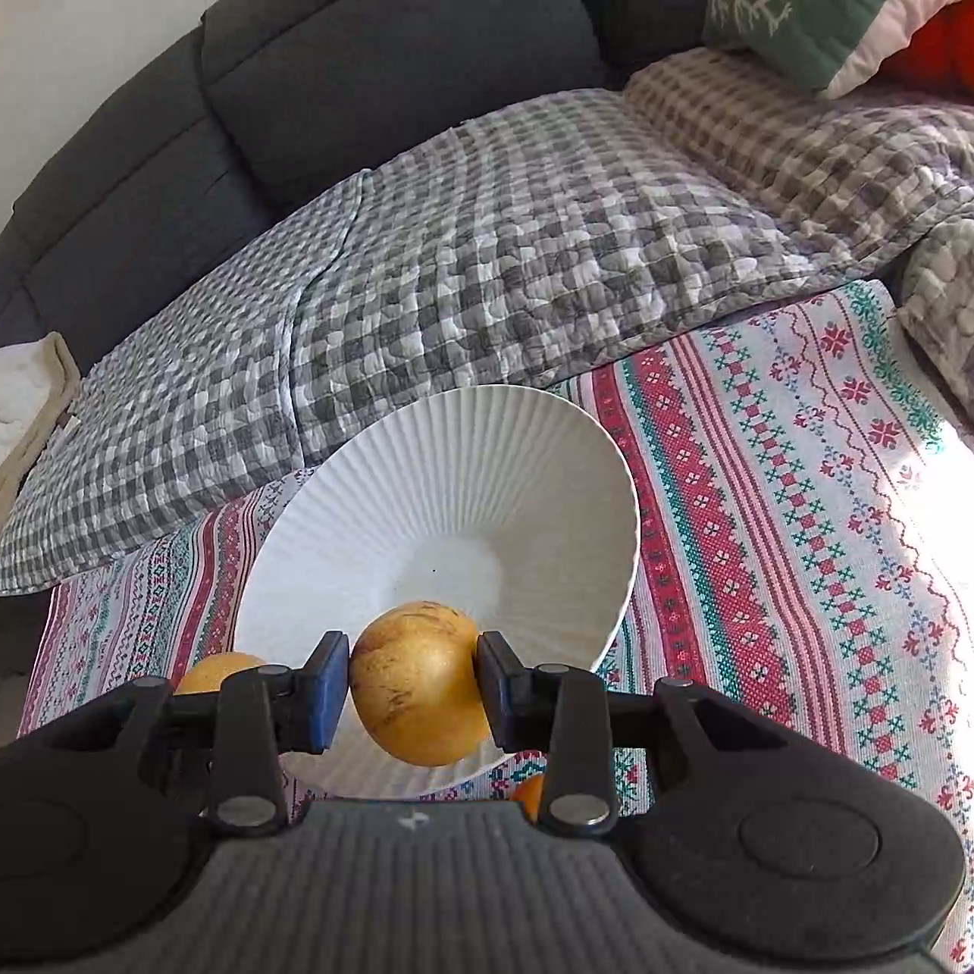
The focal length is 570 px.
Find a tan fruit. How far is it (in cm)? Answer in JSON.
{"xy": [414, 686], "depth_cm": 12.1}
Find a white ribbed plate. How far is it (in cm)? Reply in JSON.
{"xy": [485, 501], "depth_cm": 28.1}
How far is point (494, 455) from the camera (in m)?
0.281
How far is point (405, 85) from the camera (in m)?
0.582
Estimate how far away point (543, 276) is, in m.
0.307
